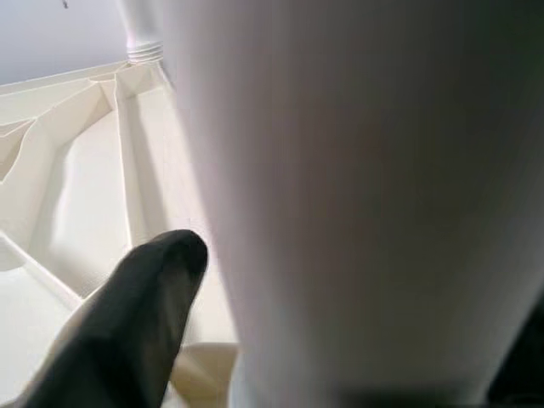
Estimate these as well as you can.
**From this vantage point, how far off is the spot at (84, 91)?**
0.427 m

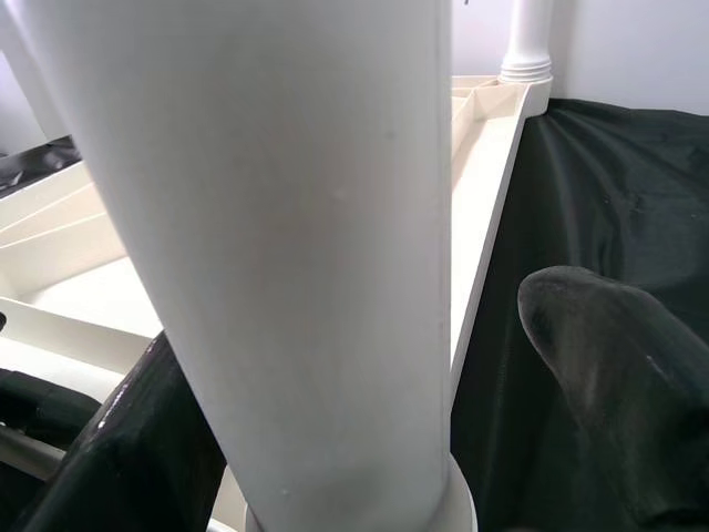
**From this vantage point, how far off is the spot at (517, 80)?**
0.517 m

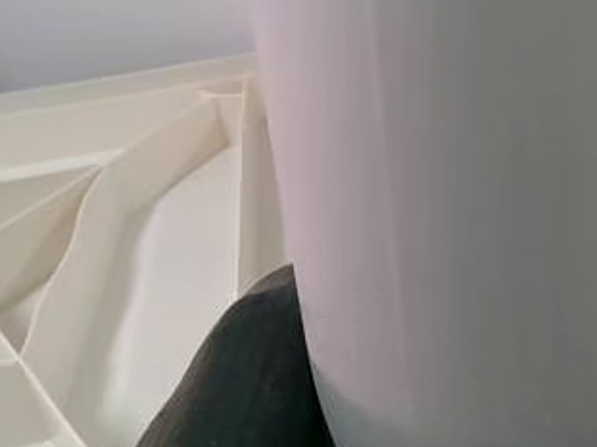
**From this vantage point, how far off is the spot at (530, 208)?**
0.053 m

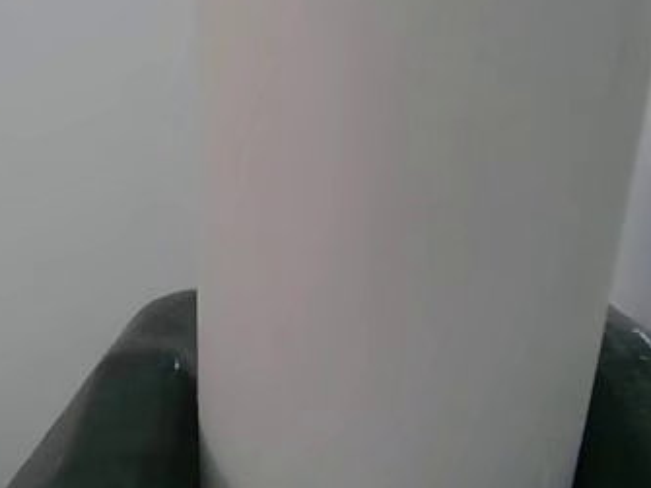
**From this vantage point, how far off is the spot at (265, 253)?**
0.058 m

